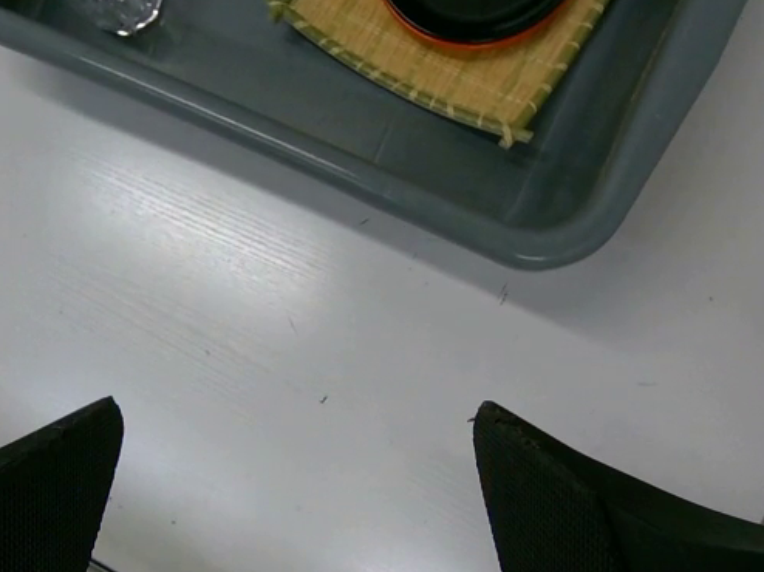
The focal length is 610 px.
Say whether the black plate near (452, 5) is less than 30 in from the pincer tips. yes
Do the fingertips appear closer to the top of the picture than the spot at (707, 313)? no
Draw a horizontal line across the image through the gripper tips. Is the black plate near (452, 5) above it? yes
